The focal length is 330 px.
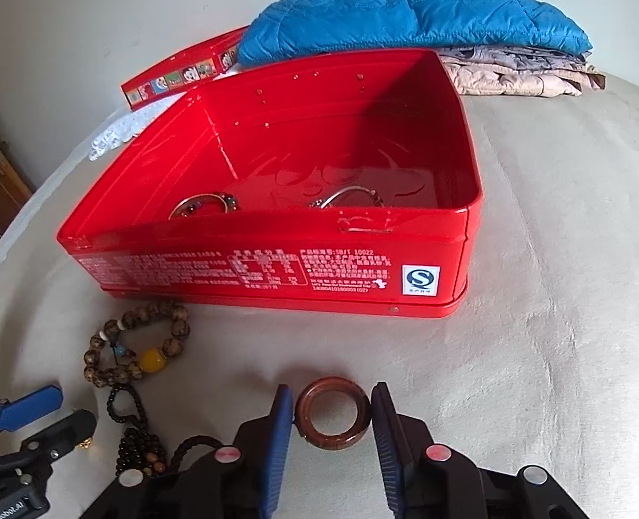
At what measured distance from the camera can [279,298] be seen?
16.3 cm

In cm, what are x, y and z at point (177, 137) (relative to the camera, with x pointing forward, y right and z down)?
(29.4, -14.2, -12.8)

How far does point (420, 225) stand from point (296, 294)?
0.07 m

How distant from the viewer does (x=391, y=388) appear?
0.13 metres

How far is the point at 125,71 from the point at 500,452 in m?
1.06

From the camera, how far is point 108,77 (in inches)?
27.59

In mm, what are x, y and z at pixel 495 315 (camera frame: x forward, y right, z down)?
(142, 87, 25)

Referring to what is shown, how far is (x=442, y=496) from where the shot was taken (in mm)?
54

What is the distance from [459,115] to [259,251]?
12.4 centimetres

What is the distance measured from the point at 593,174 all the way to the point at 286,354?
277 millimetres

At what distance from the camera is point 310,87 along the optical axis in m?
0.30

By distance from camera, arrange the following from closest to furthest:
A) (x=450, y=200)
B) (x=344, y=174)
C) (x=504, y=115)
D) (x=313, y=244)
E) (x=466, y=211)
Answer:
(x=466, y=211) < (x=313, y=244) < (x=450, y=200) < (x=344, y=174) < (x=504, y=115)

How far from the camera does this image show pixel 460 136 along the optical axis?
14.8 cm

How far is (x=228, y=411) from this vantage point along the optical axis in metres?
0.14

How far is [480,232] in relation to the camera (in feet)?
0.58

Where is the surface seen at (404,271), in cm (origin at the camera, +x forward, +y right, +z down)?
(12.9, 3.4, 0.4)

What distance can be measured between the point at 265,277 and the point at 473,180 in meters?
0.10

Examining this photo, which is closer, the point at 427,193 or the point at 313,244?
the point at 313,244

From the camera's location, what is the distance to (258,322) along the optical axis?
0.556 feet

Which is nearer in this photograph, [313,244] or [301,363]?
[313,244]

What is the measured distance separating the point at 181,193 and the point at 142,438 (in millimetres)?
217

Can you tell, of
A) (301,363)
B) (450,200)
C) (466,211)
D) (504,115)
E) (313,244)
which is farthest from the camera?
(504,115)

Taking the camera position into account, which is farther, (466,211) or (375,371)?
(375,371)
